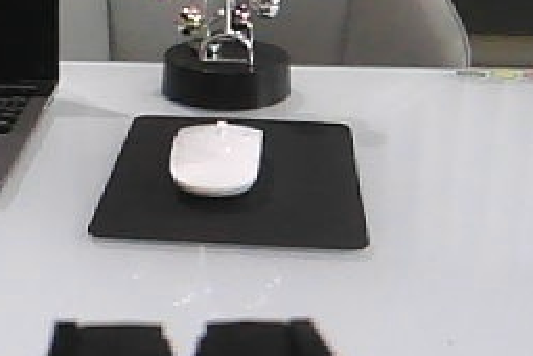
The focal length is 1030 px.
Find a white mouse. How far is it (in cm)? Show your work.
Location: (216, 160)
Edge pixels: (170, 160), (260, 160)
Size in pixels = 260 − 170 = 90 px
Actual size ≈ 5.6 cm
Depth = focal length × actual size ÷ size in pixels = 1030 × 5.6 ÷ 90 = 64.1 cm
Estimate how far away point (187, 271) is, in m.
0.558
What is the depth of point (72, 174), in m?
0.685
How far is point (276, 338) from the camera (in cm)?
11.3
